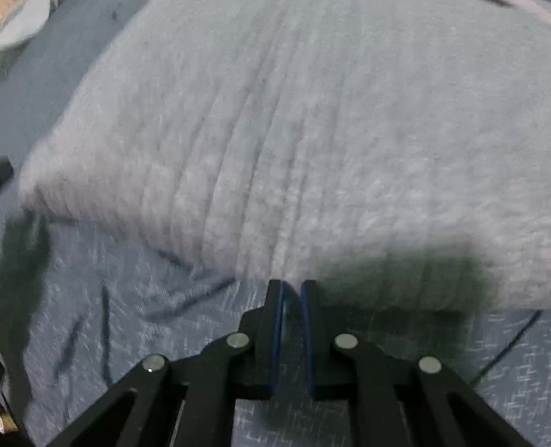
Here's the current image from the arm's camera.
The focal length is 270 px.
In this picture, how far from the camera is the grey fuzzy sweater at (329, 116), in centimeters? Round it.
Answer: approximately 14 cm
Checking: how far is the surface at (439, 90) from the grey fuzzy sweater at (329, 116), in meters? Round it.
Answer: approximately 0.08 m
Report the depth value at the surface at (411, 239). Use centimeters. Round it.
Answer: approximately 10 cm
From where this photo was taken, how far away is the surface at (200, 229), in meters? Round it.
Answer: approximately 0.14 m
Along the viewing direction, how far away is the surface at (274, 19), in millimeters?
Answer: approximately 182 mm
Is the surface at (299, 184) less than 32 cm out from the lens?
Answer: yes
